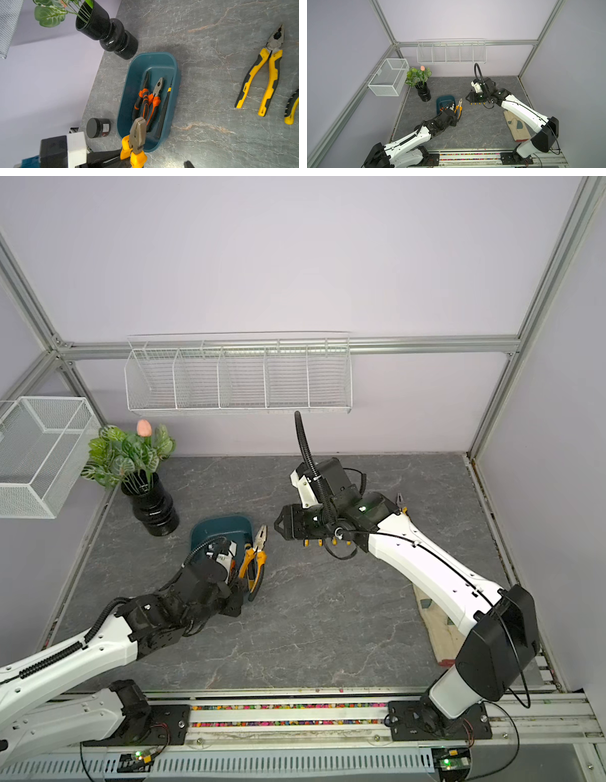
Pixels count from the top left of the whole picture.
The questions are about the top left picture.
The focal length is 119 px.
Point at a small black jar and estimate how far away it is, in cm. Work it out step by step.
Position in the image: (95, 127)
Opposite edges: (86, 128), (110, 128)
Size in pixels = 110 - 86 = 24 px
Physical size ≈ 8.6 cm
Depth = focal length × physical size / size in pixels = 119 × 8.6 / 24 = 42.6 cm
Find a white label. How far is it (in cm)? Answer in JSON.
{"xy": [107, 128], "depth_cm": 45.4}
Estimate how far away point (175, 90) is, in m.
0.305
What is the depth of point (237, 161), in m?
0.248
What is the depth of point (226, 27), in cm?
30.0
